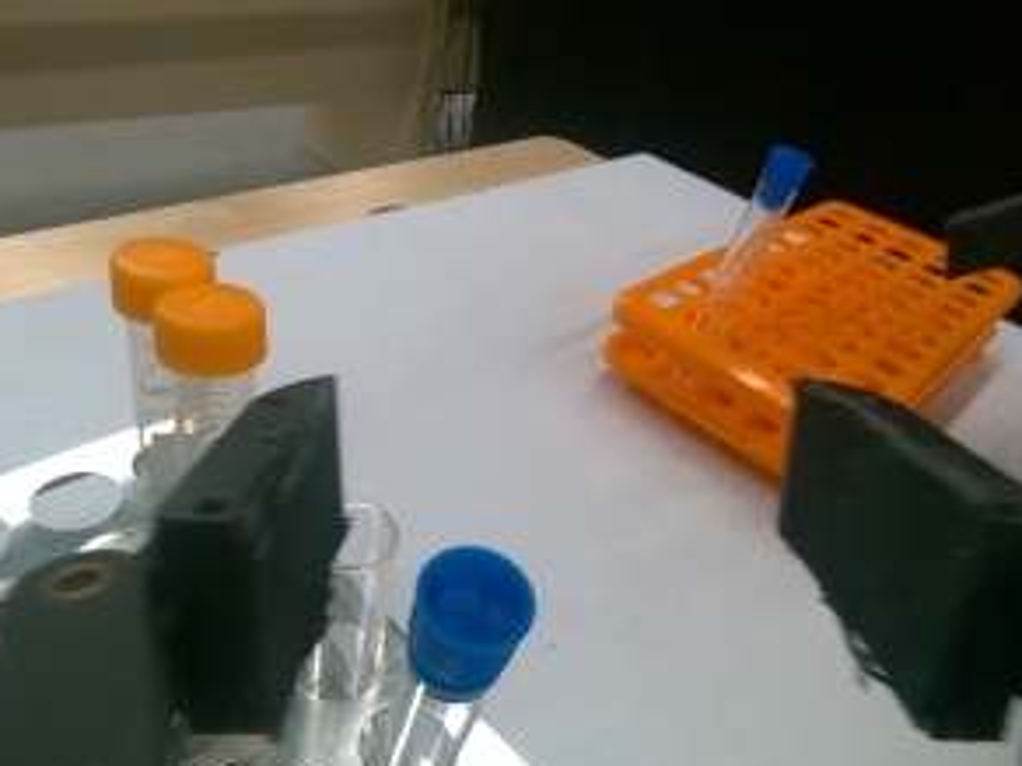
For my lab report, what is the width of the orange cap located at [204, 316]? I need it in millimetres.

19

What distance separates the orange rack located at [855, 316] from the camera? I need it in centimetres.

36.4

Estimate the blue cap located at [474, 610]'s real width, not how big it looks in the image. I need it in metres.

0.016

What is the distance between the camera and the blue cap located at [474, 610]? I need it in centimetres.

10.3

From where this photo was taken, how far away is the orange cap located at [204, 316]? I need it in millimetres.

141

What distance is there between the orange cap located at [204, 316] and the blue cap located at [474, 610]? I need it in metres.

0.078

